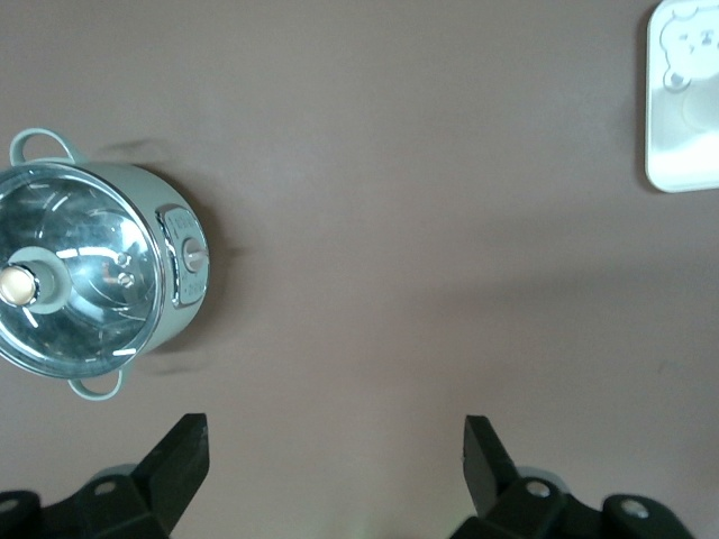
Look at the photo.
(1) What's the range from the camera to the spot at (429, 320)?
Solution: 23.2 inches
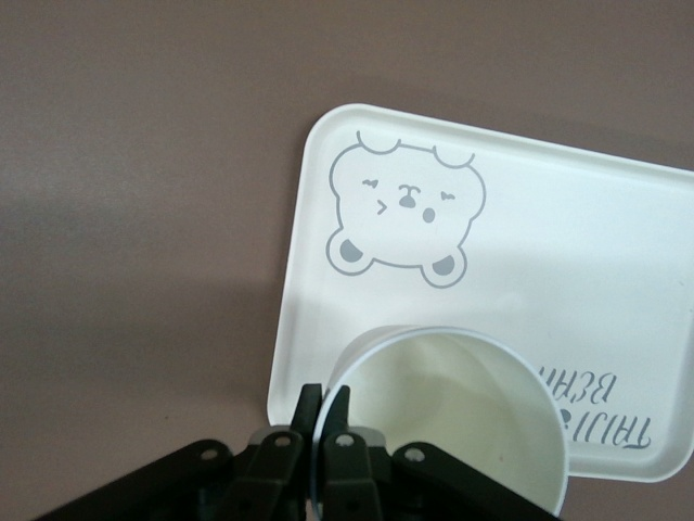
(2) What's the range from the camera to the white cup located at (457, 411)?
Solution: 7.6 inches
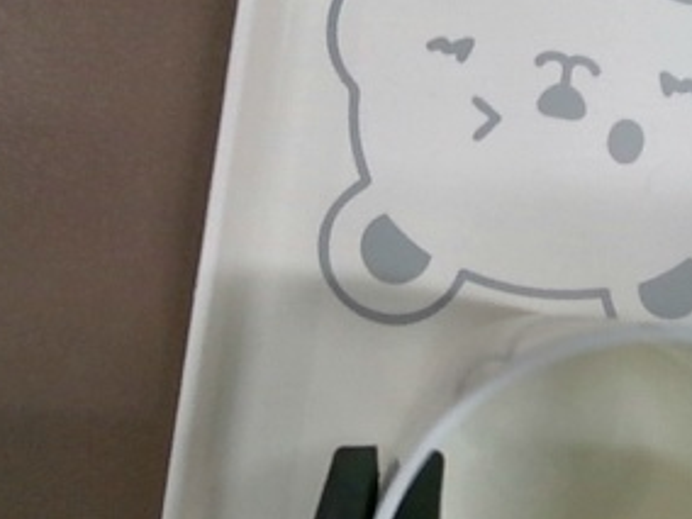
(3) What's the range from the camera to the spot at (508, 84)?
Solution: 7.8 inches
